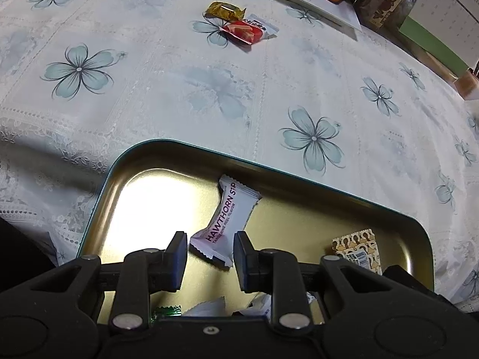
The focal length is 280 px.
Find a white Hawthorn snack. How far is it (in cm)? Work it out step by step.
Position in the image: (229, 216)
Endpoints: (208, 258), (244, 184)
Size in pixels = √((244 − 208)² + (258 − 184)²) = 82 px
Real size ≈ 6.3 cm
Distance = focal length × real size ÷ size in pixels = 280 × 6.3 ÷ 82 = 21.5 cm
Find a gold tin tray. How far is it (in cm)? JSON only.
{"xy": [141, 167], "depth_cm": 21.3}
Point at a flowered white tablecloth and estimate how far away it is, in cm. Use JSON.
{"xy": [217, 99], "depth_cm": 27.3}
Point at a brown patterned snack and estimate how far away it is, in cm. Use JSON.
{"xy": [359, 252], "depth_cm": 21.3}
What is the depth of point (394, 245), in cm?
24.4
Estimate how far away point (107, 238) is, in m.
0.188
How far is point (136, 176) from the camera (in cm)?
21.3
